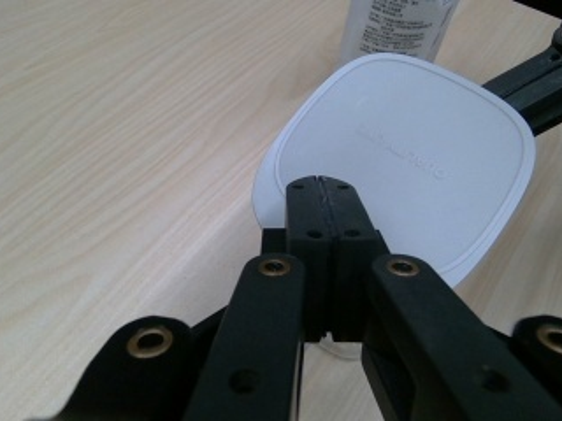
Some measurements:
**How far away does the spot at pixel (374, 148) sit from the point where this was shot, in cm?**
I'd estimate 13 centimetres.

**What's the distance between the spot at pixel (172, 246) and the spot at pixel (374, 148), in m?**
Approximately 0.15 metres.

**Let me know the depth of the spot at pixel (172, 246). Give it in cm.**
It's about 24 centimetres away.

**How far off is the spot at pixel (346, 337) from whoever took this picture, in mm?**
Roughly 86 millimetres.

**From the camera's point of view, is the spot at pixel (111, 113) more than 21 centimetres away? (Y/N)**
Y

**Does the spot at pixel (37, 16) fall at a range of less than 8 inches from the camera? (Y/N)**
N

